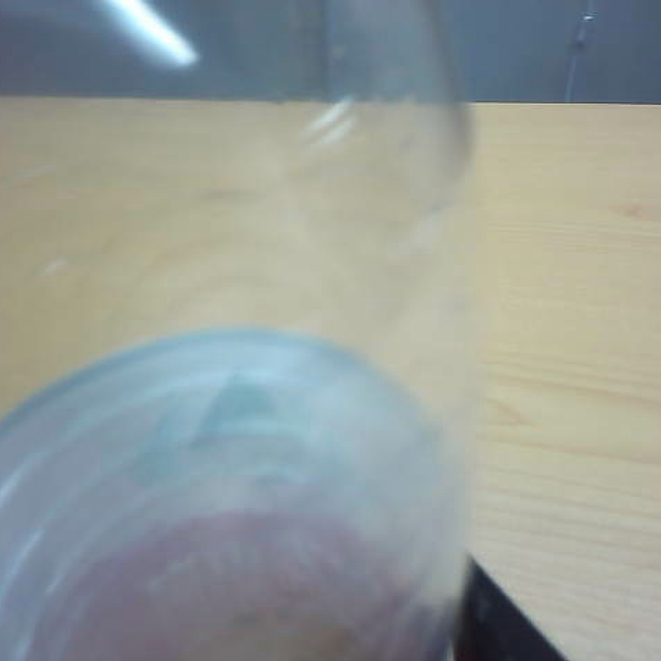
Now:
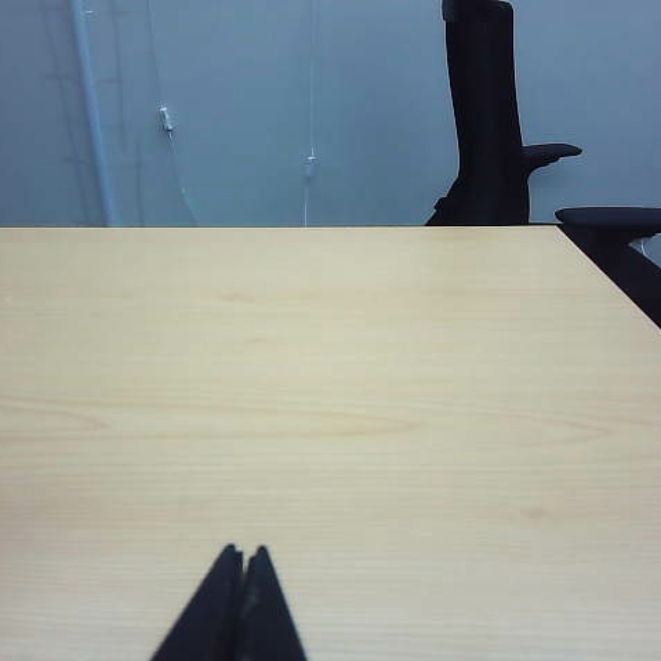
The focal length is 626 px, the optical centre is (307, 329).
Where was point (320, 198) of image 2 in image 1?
[591, 72]
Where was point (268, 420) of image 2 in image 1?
out of view
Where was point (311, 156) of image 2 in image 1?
[587, 15]
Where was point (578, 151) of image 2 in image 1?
out of view
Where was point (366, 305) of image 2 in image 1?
out of view
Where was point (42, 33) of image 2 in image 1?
out of view
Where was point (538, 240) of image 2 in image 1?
out of view
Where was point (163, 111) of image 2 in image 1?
out of view
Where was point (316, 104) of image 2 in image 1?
out of view
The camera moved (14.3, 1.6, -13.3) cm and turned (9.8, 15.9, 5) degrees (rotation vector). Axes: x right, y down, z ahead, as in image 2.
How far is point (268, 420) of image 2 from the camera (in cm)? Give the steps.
Same point in image 1: out of view, so can't triangulate
Depth by eye ≈ 39.1 cm
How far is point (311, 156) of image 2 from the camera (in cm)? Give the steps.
Same point in image 1: (587, 15)
Lens distortion: small
Without the rotation = (587, 15) rotated by (-9.8, -15.9, -5) degrees = (366, 144)
Parallax in x = 366 - 311 = 55 px
Pixels from centre = 366 - 307 = 59 px
Depth = (focal length * move right - pixels from centre * move ahead) / parallax = (626 * 14.3 - 59 * (-13.3)) / 55 = (8951.8 - (-784.7)) / 55 = 9736.5 / 55 = 177.0 cm
